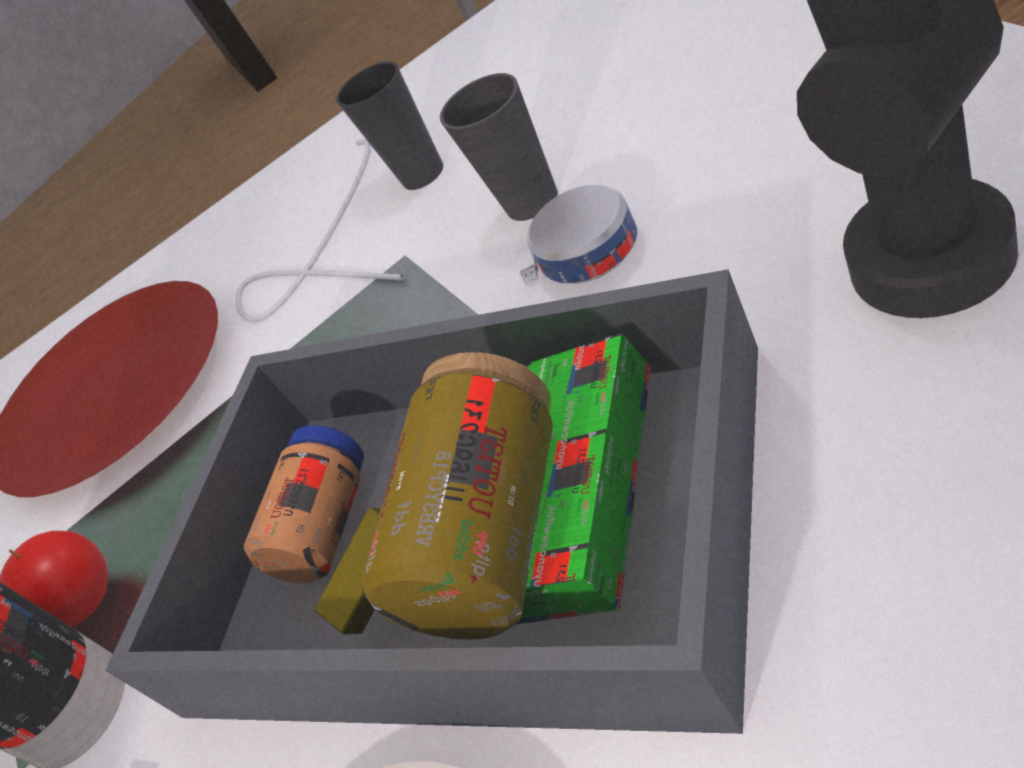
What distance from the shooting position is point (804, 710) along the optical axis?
1.585 ft

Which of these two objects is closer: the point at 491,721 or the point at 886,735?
the point at 886,735

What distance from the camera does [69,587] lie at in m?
0.720

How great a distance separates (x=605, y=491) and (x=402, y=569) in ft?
0.435

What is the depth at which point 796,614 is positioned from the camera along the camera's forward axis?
0.517 m

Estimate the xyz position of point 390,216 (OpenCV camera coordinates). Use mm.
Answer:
(-120, -165, 956)

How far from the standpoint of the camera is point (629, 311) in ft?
2.049

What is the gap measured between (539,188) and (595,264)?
0.397 feet

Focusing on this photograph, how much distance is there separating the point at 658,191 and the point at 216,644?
0.489 metres

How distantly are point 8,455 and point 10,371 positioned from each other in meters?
0.187

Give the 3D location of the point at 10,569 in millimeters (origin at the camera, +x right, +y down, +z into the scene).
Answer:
(-375, 139, 723)

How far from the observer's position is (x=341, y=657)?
531 mm

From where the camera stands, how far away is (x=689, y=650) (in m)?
0.447

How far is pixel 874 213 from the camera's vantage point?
1.937 feet

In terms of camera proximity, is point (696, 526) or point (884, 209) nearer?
point (696, 526)

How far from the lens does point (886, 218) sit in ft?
1.904

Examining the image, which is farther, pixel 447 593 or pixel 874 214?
pixel 874 214
